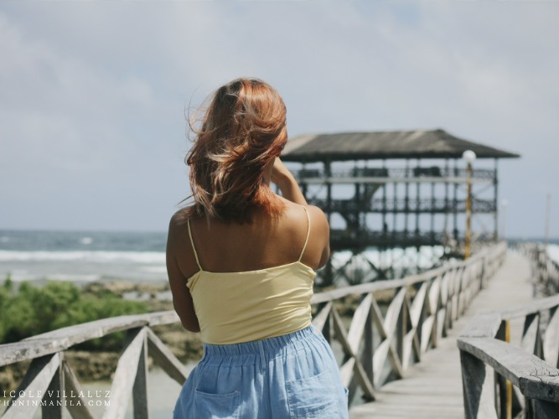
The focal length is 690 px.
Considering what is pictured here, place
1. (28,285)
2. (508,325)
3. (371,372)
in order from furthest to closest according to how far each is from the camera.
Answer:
1. (28,285)
2. (371,372)
3. (508,325)

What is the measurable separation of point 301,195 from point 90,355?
1292 cm

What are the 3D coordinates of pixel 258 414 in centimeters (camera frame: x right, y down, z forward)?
(-6, 56, 188)

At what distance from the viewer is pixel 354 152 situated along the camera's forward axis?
33591 mm

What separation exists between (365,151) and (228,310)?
106 feet

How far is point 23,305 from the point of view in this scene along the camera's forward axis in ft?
54.7

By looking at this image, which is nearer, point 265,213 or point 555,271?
point 265,213

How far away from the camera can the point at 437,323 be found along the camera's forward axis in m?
9.06

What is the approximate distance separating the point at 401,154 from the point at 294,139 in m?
7.35

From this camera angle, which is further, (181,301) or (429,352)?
(429,352)

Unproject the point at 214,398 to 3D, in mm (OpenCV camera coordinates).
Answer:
(-181, 522, 1897)

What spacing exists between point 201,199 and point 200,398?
0.56 metres

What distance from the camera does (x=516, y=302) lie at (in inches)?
580

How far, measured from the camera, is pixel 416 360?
775 cm

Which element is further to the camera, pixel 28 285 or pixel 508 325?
pixel 28 285

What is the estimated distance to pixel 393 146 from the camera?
34.0m

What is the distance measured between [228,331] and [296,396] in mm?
259

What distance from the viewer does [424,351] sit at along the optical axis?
316 inches

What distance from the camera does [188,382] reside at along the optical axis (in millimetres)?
2000

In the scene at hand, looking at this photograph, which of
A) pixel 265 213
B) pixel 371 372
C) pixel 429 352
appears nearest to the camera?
pixel 265 213

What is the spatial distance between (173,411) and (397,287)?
4.52 meters

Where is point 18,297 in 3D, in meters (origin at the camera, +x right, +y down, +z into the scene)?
(-6.50, 2.20, 17.04)

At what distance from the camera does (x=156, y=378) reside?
1268 centimetres
